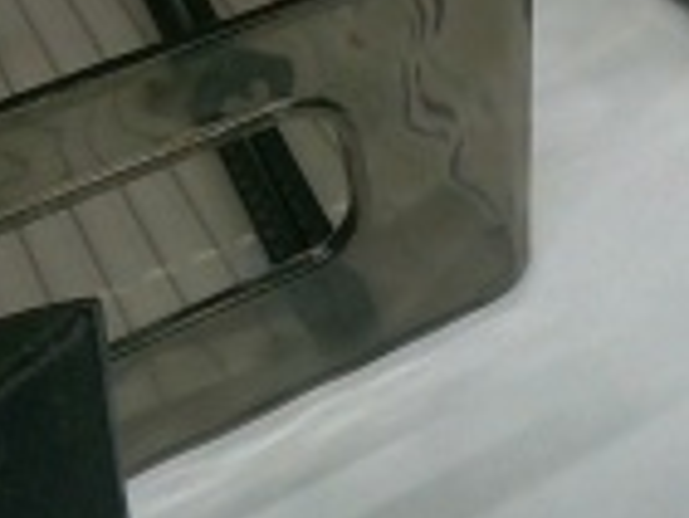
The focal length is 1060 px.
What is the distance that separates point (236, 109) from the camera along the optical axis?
13.8 cm

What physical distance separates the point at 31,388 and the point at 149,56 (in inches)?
2.27

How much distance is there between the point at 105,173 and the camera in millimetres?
135

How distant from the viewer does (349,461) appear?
177 millimetres

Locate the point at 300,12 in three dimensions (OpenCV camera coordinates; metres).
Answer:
(-0.005, -0.030, 0.132)

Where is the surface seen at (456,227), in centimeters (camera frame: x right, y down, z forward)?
(1.9, -0.5, 17.5)

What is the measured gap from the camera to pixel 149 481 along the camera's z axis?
181 millimetres

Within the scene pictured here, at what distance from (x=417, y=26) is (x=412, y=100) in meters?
0.012

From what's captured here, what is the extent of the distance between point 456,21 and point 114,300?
3.63 inches

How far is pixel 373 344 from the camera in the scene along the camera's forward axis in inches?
7.35

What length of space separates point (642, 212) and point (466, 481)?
68 millimetres

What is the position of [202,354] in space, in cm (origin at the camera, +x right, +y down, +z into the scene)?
(-2.1, 1.5, 16.9)

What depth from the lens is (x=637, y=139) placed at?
21.7 cm

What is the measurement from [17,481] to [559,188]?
0.152 meters

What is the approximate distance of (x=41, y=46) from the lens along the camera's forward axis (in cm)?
25.7

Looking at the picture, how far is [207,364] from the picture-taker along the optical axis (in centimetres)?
17.1

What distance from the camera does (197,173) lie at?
0.223m
